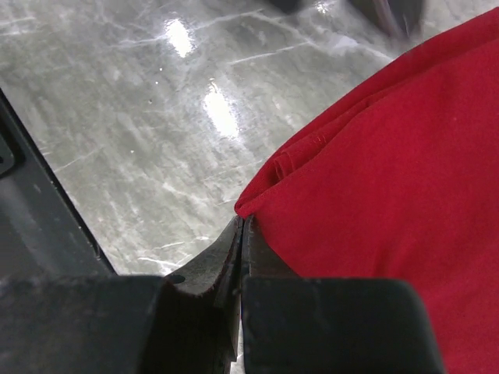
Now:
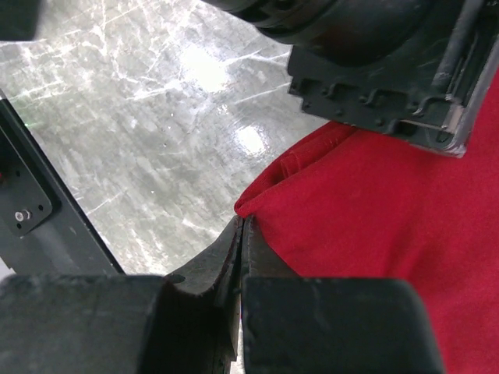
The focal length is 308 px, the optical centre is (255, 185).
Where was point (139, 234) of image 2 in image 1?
[114, 197]
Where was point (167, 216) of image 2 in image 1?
[146, 178]
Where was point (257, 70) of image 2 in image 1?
[258, 30]
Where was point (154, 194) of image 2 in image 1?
[134, 154]
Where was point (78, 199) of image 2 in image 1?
[45, 154]
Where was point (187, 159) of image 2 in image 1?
[173, 119]
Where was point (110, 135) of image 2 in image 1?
[88, 85]
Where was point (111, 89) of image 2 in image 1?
[93, 33]
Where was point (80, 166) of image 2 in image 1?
[51, 117]
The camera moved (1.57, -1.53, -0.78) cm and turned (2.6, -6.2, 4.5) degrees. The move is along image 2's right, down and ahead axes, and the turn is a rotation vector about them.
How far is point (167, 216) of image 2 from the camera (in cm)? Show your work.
Match in image 1: (146, 178)
Lens distortion: small
Without the rotation = (146, 178) rotated by (-2.6, 6.2, -4.5) degrees = (183, 199)
Disparity in y = 199 - 216 = -17 px
Pixels from centre = 199 - 185 = 14 px
Depth = (focal length * move down - pixels from centre * move ahead) / disparity = (308 * (-1.53) - 14 * (-0.78)) / (-17) = (-471.24 - (-10.92)) / (-17) = -460.32 / (-17) = 27.1 cm
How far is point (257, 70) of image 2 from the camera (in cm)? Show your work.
Match in image 1: (258, 30)
Lens distortion: small
Without the rotation = (258, 30) rotated by (-2.6, 6.2, -4.5) degrees = (280, 45)
Disparity in y = 45 - 70 = -25 px
Pixels from centre = 45 - 185 = -140 px
Depth = (focal length * move down - pixels from centre * move ahead) / disparity = (308 * (-1.53) - (-140) * (-0.78)) / (-25) = (-471.24 - 109.2) / (-25) = -580.44 / (-25) = 23.2 cm
